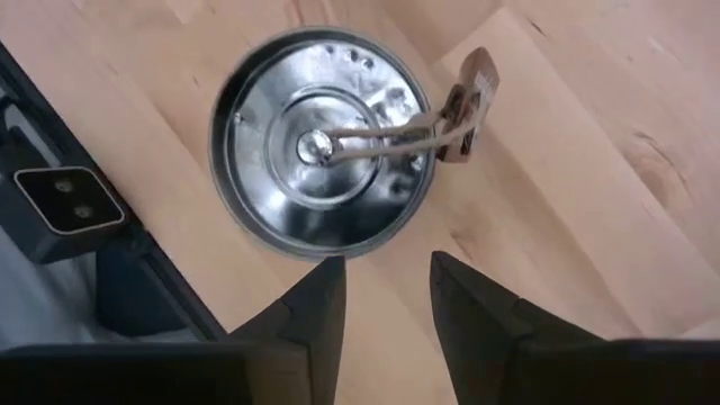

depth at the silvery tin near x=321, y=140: 19.0 centimeters
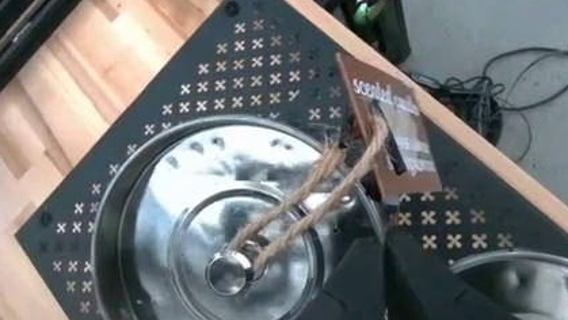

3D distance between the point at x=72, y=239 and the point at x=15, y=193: 26.6 centimeters
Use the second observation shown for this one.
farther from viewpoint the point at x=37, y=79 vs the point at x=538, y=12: the point at x=538, y=12
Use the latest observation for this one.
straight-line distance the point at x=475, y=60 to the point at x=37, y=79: 105.3 centimeters
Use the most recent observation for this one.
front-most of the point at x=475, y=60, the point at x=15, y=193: the point at x=15, y=193
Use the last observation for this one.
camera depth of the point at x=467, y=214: 19.3 centimeters
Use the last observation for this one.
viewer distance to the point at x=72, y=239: 26.9 centimeters
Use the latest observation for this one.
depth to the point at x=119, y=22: 48.6 centimeters
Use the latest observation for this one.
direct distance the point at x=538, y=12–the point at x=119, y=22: 111.2 centimeters
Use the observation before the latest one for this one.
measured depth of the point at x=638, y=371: 3.8 centimeters
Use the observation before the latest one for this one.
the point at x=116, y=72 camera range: 21.9 centimeters
